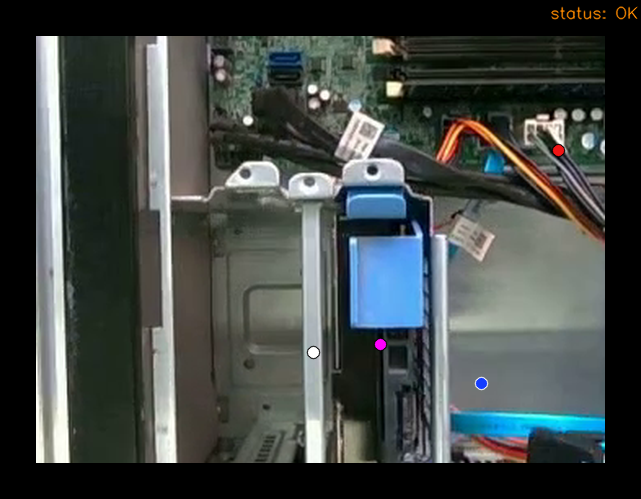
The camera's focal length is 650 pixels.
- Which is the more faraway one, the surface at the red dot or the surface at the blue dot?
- the surface at the blue dot
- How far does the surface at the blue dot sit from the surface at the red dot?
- roughly 13.2 cm
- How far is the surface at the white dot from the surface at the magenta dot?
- roughly 2.0 cm
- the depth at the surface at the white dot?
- roughly 18.8 cm
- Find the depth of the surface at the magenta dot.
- roughly 18.9 cm
